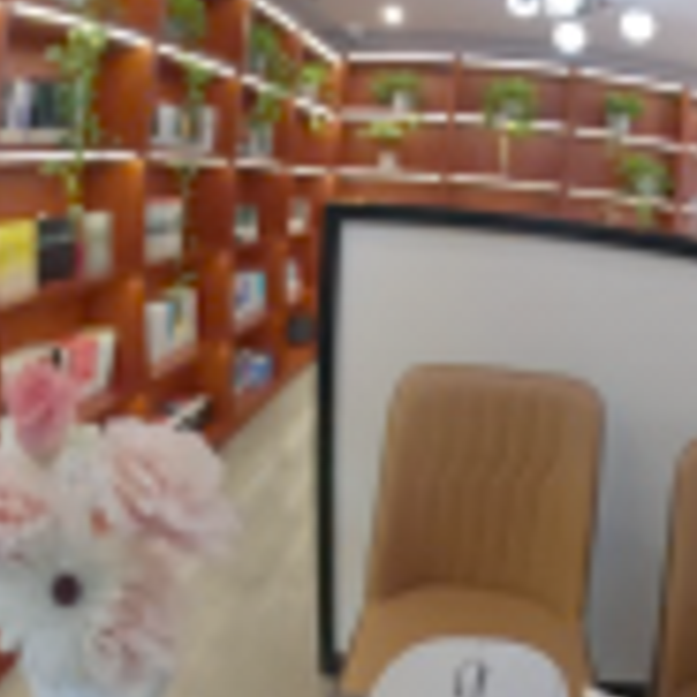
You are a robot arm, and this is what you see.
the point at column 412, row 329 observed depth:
1.35 m
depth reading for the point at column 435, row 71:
4.30 m
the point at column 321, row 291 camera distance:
1.37 m
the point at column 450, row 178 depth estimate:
4.40 m
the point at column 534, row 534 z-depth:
1.19 m
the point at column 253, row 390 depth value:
3.74 m
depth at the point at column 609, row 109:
4.02 m
